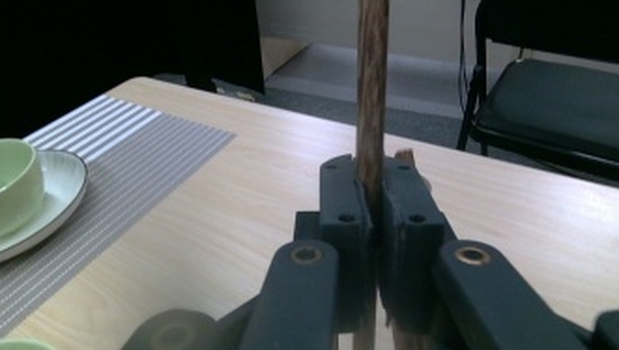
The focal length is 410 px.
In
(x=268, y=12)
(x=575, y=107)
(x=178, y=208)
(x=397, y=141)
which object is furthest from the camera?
(x=268, y=12)

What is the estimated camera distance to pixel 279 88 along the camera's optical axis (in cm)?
204.6

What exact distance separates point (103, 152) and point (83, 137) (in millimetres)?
66

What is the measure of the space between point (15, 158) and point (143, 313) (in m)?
0.261

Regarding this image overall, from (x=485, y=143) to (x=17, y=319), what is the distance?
2.949ft

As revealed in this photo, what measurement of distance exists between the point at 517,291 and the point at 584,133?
0.952 m

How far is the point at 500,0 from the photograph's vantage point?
73.1cm

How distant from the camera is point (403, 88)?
180.5 centimetres

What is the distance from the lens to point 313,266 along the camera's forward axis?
6.9cm

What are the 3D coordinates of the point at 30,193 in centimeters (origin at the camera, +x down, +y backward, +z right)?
(1.9, -43.6, -29.0)

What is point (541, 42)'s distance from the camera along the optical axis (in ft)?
2.517

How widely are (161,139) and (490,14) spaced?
64.7cm

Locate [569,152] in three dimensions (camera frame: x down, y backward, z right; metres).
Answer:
(-0.047, -0.824, 0.547)

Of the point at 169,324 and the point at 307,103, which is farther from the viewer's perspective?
the point at 307,103

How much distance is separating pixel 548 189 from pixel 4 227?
0.565 m

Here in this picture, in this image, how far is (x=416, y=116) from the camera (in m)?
1.693

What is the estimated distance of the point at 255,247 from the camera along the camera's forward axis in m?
0.406

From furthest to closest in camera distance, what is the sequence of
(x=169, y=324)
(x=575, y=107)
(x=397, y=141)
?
(x=575, y=107) > (x=397, y=141) > (x=169, y=324)

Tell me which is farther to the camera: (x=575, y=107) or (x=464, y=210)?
(x=575, y=107)

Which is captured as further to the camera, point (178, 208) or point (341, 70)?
point (341, 70)

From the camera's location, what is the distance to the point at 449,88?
5.678 feet

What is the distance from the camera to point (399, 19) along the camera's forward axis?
1531 millimetres

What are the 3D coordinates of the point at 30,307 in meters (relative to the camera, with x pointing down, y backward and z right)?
(0.121, -0.383, -0.253)
